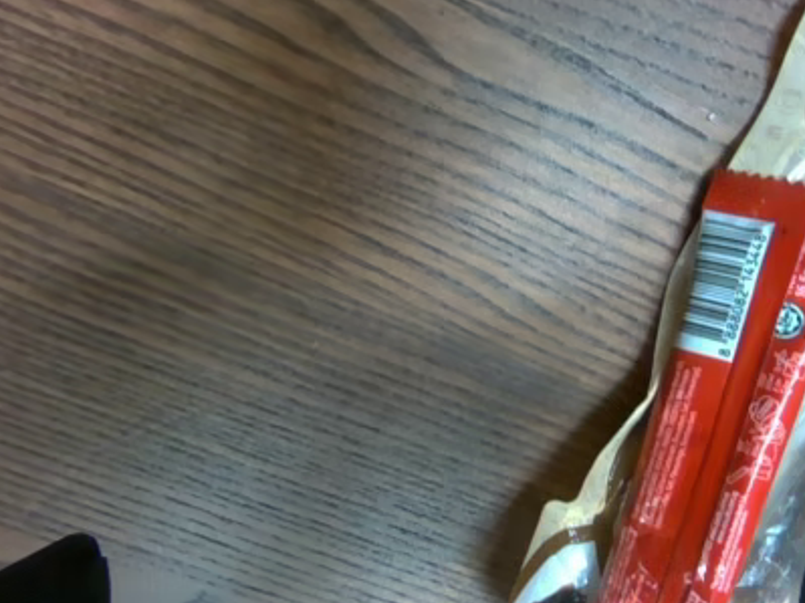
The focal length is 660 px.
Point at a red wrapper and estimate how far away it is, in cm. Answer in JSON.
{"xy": [781, 228], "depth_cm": 14.4}
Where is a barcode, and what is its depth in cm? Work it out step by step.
Pixel: (733, 236)
Edge pixels: (705, 353), (739, 217)
Size in pixels = √((739 − 705)² + (353 − 217)²) = 140 px
Actual size ≈ 3.2 cm
Distance from the camera = focal length × actual size ÷ size in pixels = 660 × 3.2 ÷ 140 = 15.1 cm
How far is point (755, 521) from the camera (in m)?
0.146
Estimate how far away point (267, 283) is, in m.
0.158
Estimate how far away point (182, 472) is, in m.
0.169
